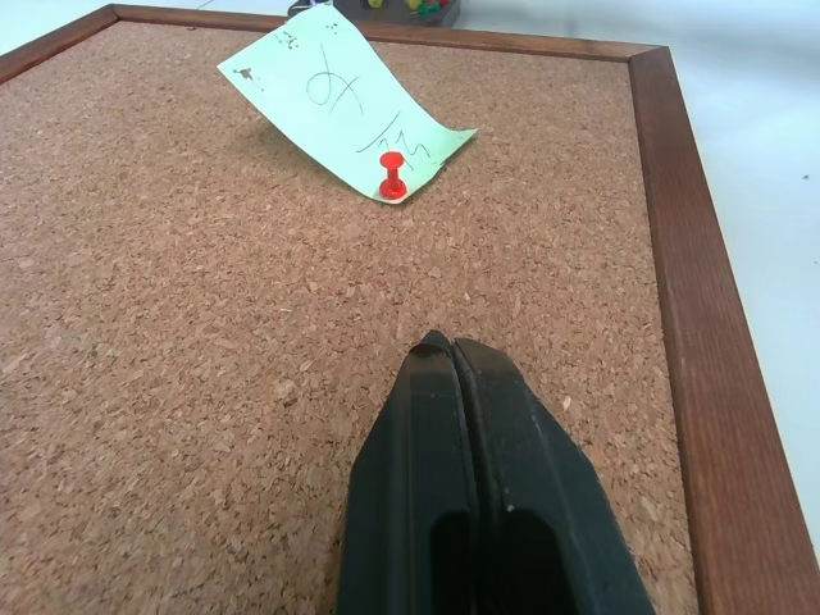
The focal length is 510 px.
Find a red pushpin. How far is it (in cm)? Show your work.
Position in the image: (393, 188)
Endpoints: (393, 151), (393, 199)
Apparent size = 199 - 151 = 48 px
True size ~ 1.4 cm
Depth = focal length * true size / apparent size = 510 * 1.4 / 48 = 14.9 cm
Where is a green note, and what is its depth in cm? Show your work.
Position in the image: (317, 80)
Endpoints: (268, 35), (431, 177)
Apparent size = sqrt((431 - 268)**2 + (177 - 35)**2) = 216 px
True size ~ 7.2 cm
Depth = focal length * true size / apparent size = 510 * 7.2 / 216 = 17.0 cm
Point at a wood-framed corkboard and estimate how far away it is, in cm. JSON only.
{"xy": [752, 557], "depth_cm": 8.2}
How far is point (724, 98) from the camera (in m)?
0.22
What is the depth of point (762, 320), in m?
0.13
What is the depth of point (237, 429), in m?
0.10
